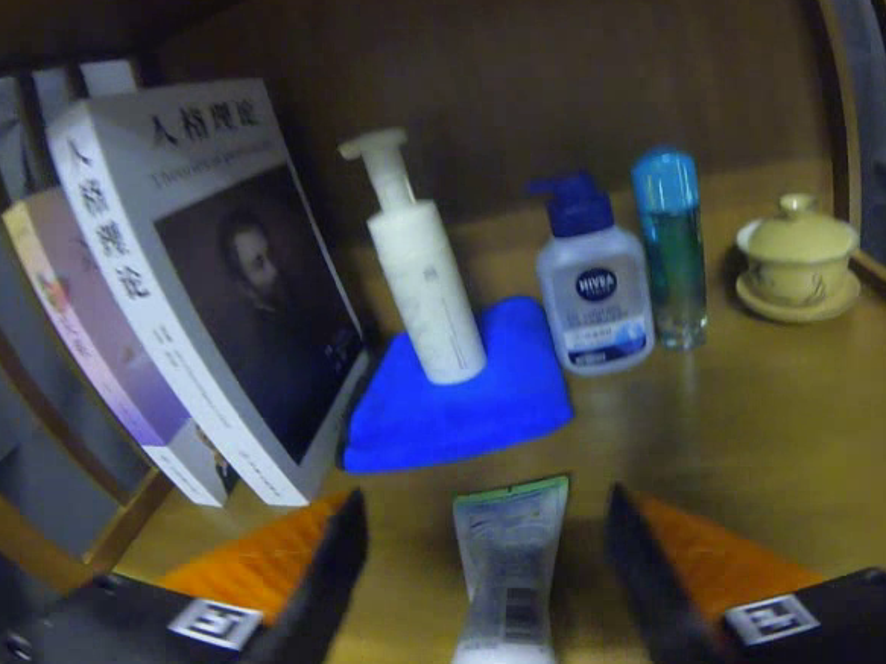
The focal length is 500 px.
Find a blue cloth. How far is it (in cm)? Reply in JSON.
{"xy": [424, 423], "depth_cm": 26.5}
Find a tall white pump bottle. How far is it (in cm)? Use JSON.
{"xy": [411, 236], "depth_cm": 26.8}
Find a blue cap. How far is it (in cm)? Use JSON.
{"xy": [660, 175], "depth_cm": 24.5}
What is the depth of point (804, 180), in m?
0.321
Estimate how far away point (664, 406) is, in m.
0.265
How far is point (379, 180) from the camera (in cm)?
26.3
